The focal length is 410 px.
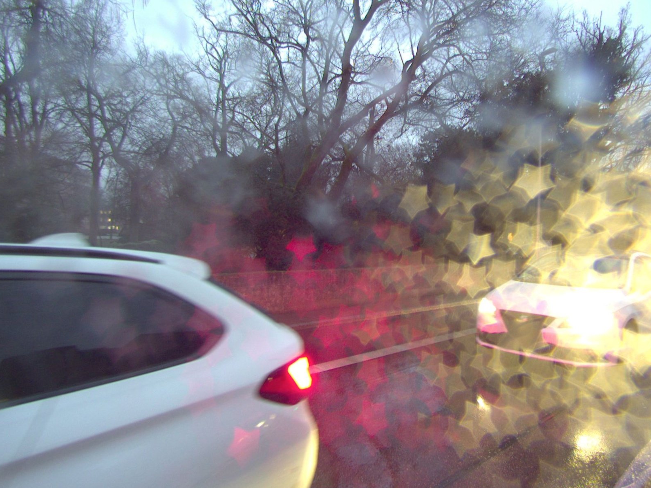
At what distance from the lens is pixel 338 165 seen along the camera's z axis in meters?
12.4

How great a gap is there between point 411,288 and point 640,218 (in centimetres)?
2347

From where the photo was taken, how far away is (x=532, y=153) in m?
18.9

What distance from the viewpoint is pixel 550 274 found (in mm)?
6701

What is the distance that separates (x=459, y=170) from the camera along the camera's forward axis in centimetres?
1462

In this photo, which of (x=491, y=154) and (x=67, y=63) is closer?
(x=67, y=63)

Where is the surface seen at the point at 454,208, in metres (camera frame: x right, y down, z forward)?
(4.66, -1.22, 14.40)

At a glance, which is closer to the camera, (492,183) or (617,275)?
(617,275)

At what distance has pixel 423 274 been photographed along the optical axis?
1058 centimetres

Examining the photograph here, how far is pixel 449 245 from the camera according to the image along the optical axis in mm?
14020

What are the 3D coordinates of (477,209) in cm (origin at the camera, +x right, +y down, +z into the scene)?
(550, -118, 1441)

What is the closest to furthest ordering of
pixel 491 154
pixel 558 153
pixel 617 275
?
pixel 617 275
pixel 491 154
pixel 558 153

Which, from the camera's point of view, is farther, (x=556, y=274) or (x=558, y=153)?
(x=558, y=153)

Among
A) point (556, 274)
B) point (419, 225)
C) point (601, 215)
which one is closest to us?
point (556, 274)

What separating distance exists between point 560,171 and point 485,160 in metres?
7.94

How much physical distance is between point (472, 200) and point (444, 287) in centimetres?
461

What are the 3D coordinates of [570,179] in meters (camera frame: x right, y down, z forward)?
(11.32, -2.87, 18.31)

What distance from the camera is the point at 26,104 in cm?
141

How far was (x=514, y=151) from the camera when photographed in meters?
17.6

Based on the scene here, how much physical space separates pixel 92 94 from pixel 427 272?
32.3 feet

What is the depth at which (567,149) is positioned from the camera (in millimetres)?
20477

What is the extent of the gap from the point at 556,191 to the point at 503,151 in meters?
5.65

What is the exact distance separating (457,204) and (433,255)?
8.48ft
